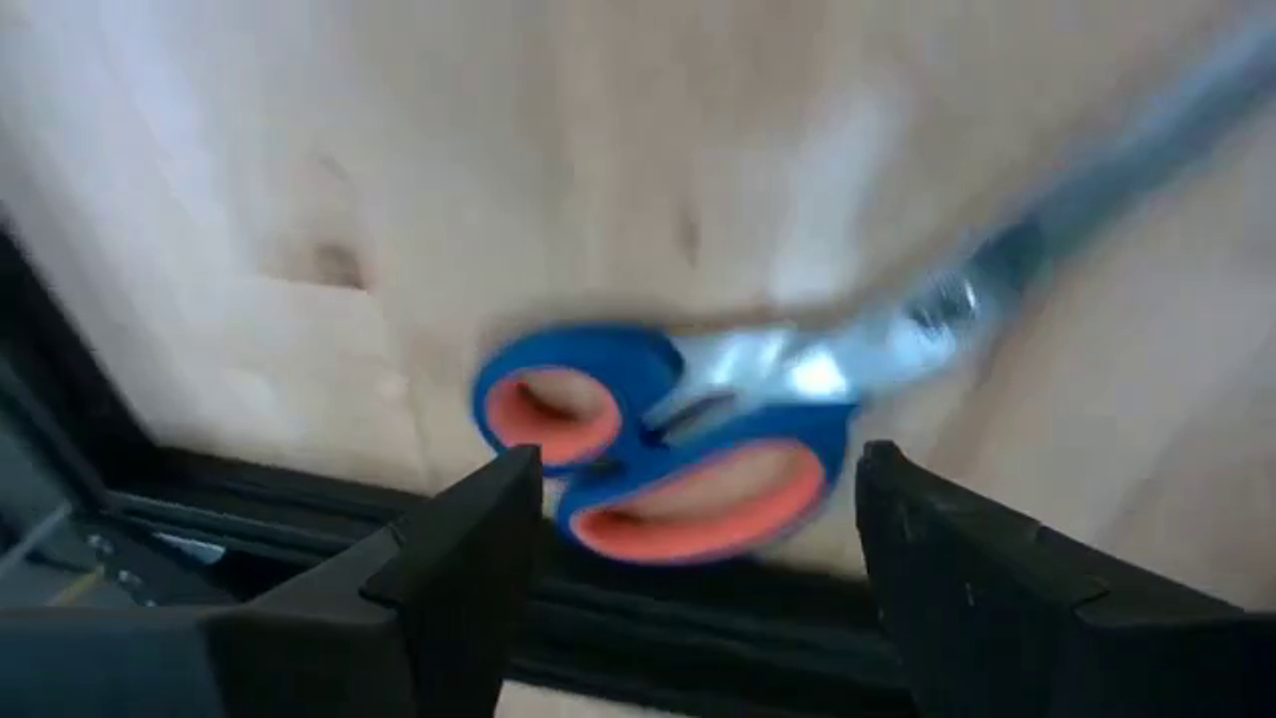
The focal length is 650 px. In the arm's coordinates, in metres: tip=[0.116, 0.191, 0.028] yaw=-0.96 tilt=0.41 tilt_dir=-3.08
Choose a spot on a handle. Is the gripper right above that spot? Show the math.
Handle: pixel (619, 359)
Going straight down, the gripper lands at: (730, 337)
Offset right in the image ≈ -0.023 m
Offset up in the image ≈ -0.007 m
Image right, in the arm's axes = (cos(yaw), sin(yaw)) = (cos(-0.96), sin(-0.96)) = (0.574, -0.819)
Image up, in the arm's axes = (-sin(yaw), cos(yaw)) = (0.819, 0.574)
Move = offset right * image right + offset up * image up = -0.023 * (0.574, -0.819) + (-0.007) * (0.819, 0.574) = (-0.019, 0.015) m
New position = tip + move = (0.116, 0.191) + (-0.019, 0.015) = (0.097, 0.206) m
Distance to move = sqrt((-0.019)^2 + 0.015^2) = 0.024 m
Lined up (within 0.02 m)? 0.024 >= 0.02, so no
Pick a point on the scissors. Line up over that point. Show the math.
Scissors: pixel (706, 399)
Going straight down, the gripper lands at: (730, 337)
Offset right in the image ≈ -0.004 m
Offset up in the image ≈ -0.019 m
Image right, in the arm's axes = (cos(yaw), sin(yaw)) = (cos(-0.96), sin(-0.96)) = (0.574, -0.819)
Image up, in the arm's axes = (-sin(yaw), cos(yaw)) = (0.819, 0.574)
Move = offset right * image right + offset up * image up = -0.004 * (0.574, -0.819) + (-0.019) * (0.819, 0.574) = (-0.018, -0.008) m
New position = tip + move = (0.116, 0.191) + (-0.018, -0.008) = (0.098, 0.183) m
Distance to move = sqrt((-0.018)^2 + (-0.008)^2) = 0.01970 m
Lined up to begin with (within 0.02 m)? 0.01970 < 0.02, so yes
